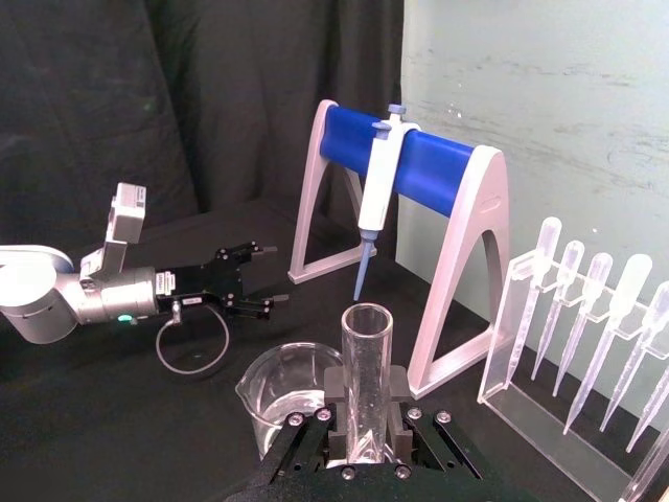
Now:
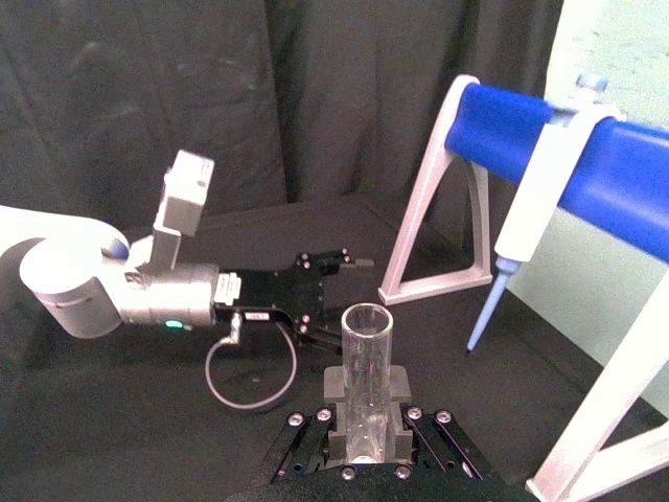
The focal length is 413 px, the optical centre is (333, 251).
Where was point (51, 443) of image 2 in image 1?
[29, 437]
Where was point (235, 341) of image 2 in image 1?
[178, 321]
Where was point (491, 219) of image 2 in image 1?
hidden
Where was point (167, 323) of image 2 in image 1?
[119, 318]
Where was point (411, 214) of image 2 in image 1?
[303, 209]
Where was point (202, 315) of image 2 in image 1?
[148, 306]
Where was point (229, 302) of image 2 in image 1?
[168, 293]
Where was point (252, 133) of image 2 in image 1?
[159, 155]
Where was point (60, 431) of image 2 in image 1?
[34, 426]
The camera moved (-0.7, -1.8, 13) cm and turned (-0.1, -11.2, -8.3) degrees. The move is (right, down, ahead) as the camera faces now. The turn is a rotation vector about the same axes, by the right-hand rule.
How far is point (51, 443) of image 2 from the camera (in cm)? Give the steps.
Same point in image 1: (29, 437)
Lens distortion: small
Corrected for the turn = (29, 437) rotated by (0.1, 11.2, 8.3) degrees = (119, 380)
Parallax in x = 119 - 51 = 68 px
Pixels from centre = 119 - 333 = -214 px
Depth = (focal length · move right - pixels from centre · move ahead) / parallax = (413 · (-0.7) - (-214) · 13) / 68 = (-289.1 - (-2782)) / 68 = 2492.9 / 68 = 36.7 cm
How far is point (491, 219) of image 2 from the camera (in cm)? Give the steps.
Same point in image 1: hidden, so can't triangulate
Estimated depth ≈ 82.8 cm
